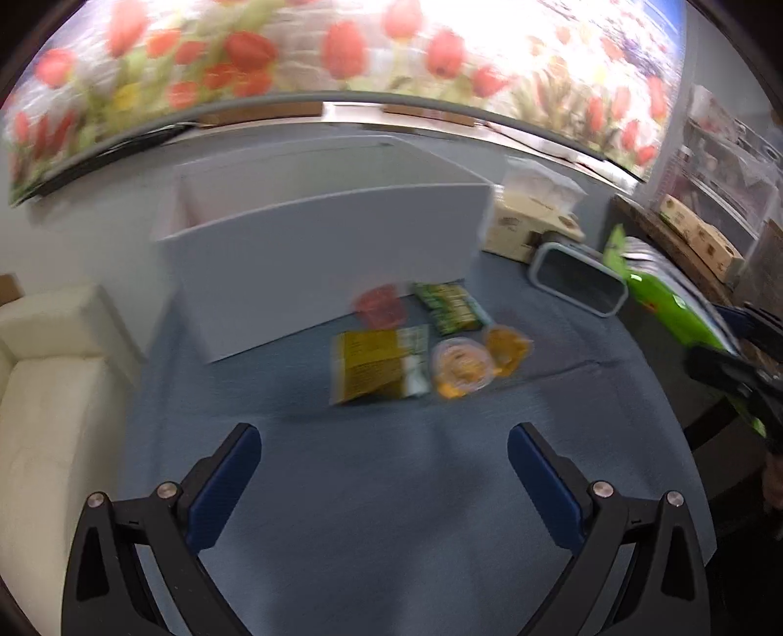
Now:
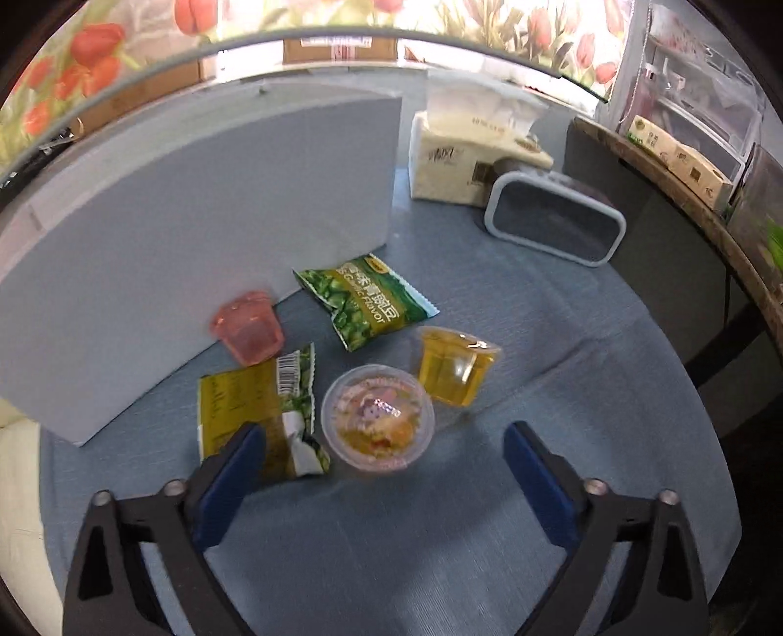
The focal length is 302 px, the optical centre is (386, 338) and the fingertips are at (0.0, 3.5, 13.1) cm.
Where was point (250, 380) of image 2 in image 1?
[382, 337]
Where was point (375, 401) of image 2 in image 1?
[463, 355]
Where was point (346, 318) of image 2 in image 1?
[441, 315]
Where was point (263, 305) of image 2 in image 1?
[391, 296]
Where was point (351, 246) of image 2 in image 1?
[445, 274]
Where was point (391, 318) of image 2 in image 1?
[468, 320]
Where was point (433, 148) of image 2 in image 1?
[502, 216]
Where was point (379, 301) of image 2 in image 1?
[462, 310]
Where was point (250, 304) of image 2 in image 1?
[382, 294]
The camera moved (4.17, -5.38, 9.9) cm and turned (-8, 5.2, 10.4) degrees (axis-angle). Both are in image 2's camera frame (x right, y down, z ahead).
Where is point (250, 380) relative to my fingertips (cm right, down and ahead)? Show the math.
Same point in image 1: (382, 337)
Lens distortion: too large to triangulate
Depth ≈ 14.1 cm
Right of the camera ≈ -6.9 cm
Down from the camera ≈ 2.2 cm
Offset = (right, down, depth) − fingertips = (-6.9, 2.2, 14.1) − (0.0, 3.5, 13.1) = (-6.9, -1.3, 1.0) cm
Between the fingers? no
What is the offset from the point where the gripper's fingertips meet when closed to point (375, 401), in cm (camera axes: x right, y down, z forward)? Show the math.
Same point in image 1: (463, 355)
Lens distortion: small
With the camera's turn undone = (463, 355) rotated by (8, -5.2, -10.4) degrees = (433, 301)
Disparity in y = 301 − 401 = -100 px
Pixels from centre = 301 − 338 = -37 px
Depth = (focal length × move down − pixels from centre × move ahead) ÷ disparity = (302 × (-5.38) − (-37) × 9.9) ÷ (-100) = (-1624.76 − (-366.3)) ÷ (-100) = -1258.46 ÷ (-100) = 12.6 cm
Right of the camera = (x − centre x) × depth ÷ focal length = (375 − 386) × 12.6 ÷ 302 = -0.5 cm
Down from the camera = (y − centre y) × depth ÷ focal length = (401 − 338) × 12.6 ÷ 302 = 2.6 cm
Offset = (right, down, depth) − fingertips = (-0.5, 2.6, 12.6) − (0.0, 3.5, 13.1) = (-0.5, -0.9, -0.5) cm
Between the fingers? yes
